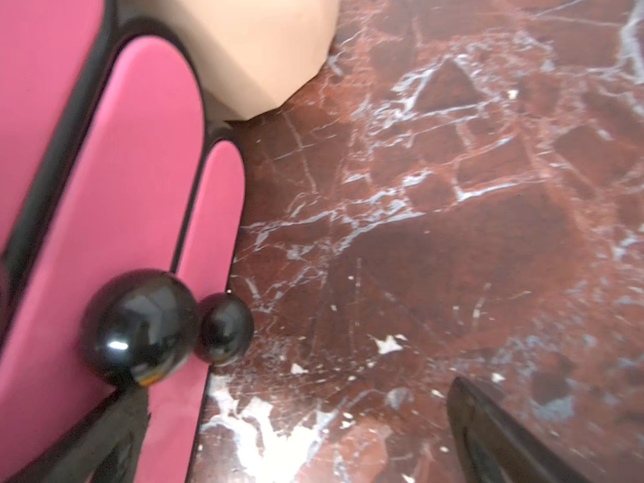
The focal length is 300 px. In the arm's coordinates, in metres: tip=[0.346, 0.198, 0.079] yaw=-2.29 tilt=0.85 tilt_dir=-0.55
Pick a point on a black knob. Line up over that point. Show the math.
Black knob: pixel (139, 328)
Where the gripper would land: (319, 371)
Error right in the picture ≈ -0.039 m
Error up in the picture ≈ 0.016 m
Picture right, in the arm's axes = (cos(yaw), sin(yaw)) = (cos(-2.29), sin(-2.29)) = (-0.659, -0.752)
Picture up, in the arm's axes = (-sin(yaw), cos(yaw)) = (0.752, -0.659)
Move = error right · picture right + error up · picture up = -0.039 · (-0.659, -0.752) + 0.016 · (0.752, -0.659) = (0.038, 0.019) m
New position = tip + move = (0.346, 0.198) + (0.038, 0.019) = (0.384, 0.217) m
Length of the move = √(0.038² + 0.019²) = 0.042 m
Lined up before the move (within 0.02 m)? 0.042 ≥ 0.02, so no
